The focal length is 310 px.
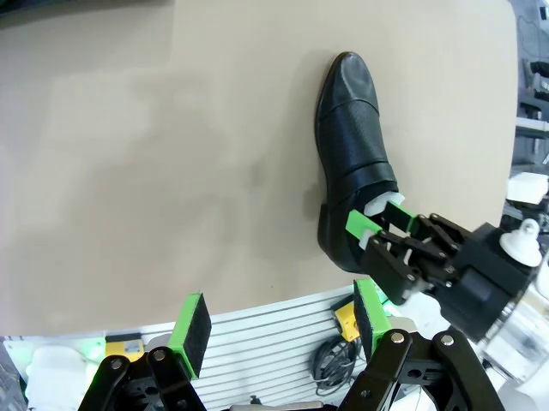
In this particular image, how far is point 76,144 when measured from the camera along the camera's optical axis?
283 millimetres

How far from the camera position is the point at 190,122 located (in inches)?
12.83

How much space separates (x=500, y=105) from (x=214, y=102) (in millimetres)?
592

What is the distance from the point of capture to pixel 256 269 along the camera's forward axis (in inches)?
16.23

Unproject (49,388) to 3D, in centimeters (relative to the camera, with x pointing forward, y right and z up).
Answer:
(37.5, -39.8, -31.2)

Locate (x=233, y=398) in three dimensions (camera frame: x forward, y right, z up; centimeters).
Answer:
(65.8, -10.3, -45.8)

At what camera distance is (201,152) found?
0.34 metres

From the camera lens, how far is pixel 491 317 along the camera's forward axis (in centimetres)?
19.6

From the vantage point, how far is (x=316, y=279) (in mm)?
457

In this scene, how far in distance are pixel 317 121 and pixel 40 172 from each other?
1.095ft

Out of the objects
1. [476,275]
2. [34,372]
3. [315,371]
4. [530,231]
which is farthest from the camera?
[315,371]

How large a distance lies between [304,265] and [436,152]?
0.969 ft

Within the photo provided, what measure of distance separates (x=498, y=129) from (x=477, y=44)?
0.19 m

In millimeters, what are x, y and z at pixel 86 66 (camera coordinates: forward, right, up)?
(261, -201, 153)

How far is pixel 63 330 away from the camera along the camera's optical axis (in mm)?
332

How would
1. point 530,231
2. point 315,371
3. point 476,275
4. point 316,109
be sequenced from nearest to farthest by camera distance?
point 530,231, point 476,275, point 316,109, point 315,371

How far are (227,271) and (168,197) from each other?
0.13 metres

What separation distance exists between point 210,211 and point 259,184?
0.07 meters

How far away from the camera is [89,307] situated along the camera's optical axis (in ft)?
1.11

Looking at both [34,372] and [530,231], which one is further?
[34,372]

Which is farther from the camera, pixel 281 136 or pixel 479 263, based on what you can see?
pixel 281 136

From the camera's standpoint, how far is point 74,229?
307mm

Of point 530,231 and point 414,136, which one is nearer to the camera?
point 530,231
